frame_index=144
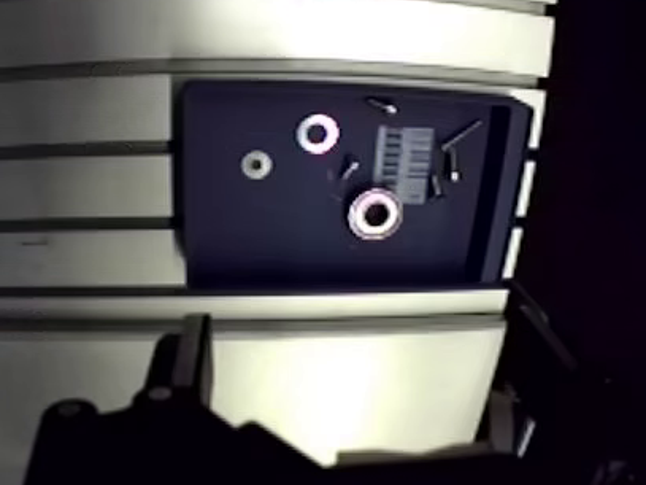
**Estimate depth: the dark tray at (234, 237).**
0.380 m

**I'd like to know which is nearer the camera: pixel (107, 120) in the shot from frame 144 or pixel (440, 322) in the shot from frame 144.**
Pixel (107, 120) in the shot from frame 144

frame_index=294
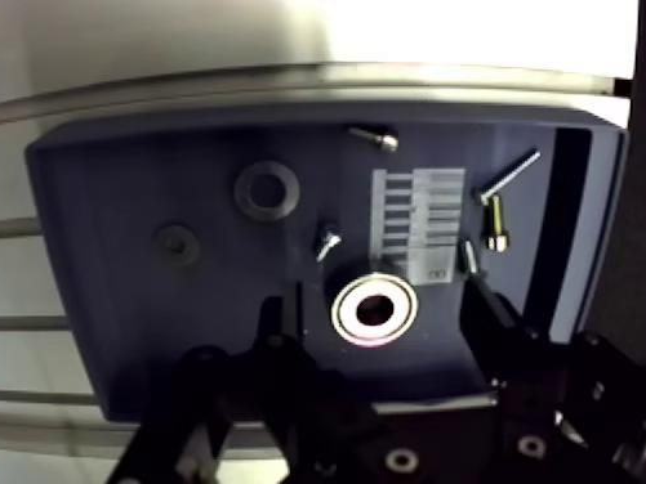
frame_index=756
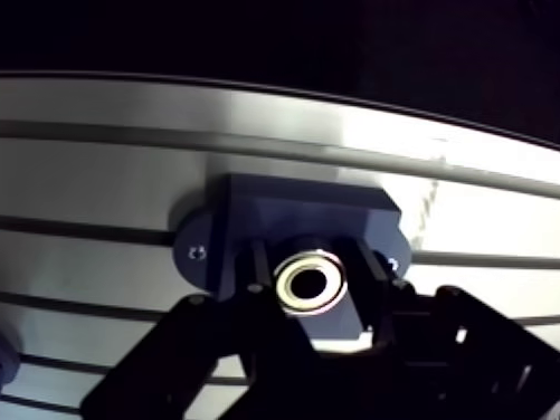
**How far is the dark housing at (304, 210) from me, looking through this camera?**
0.178 m

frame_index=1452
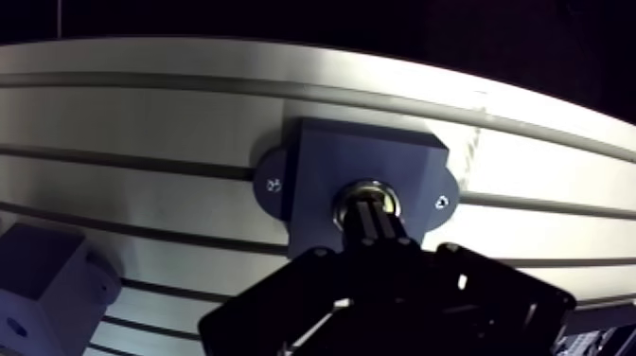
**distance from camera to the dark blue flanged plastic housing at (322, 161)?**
0.175 m

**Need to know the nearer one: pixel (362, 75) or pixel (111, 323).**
Pixel (362, 75)

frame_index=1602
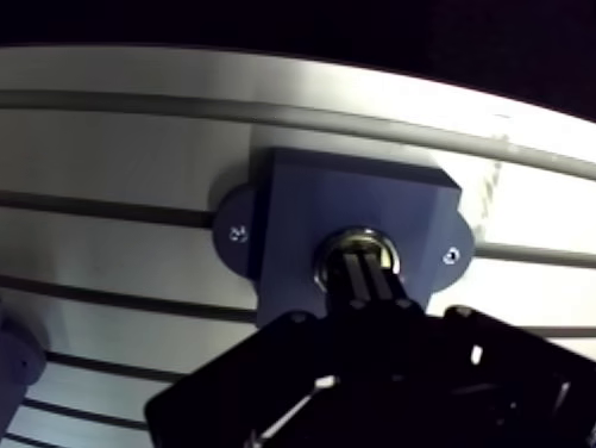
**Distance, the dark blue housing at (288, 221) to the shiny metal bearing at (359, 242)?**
0.029 m

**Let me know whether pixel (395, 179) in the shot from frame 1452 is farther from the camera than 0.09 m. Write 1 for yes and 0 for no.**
1

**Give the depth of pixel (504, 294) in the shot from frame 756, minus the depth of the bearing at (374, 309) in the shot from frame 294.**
0.051 m

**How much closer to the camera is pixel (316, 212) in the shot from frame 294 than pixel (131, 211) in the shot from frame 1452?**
0.034 m

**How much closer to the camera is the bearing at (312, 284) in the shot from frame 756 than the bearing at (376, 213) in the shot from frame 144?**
0.204 m

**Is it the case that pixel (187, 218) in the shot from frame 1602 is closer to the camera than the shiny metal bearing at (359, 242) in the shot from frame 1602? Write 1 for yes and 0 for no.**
0

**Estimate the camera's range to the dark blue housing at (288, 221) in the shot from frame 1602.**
0.176 m

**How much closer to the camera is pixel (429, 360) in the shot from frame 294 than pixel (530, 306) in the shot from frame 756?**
0.043 m

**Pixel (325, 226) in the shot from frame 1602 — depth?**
0.178 m

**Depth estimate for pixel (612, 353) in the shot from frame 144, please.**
1.780 m

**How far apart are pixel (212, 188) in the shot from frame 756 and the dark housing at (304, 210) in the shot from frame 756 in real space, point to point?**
0.044 m

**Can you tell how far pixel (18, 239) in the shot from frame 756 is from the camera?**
0.190 m

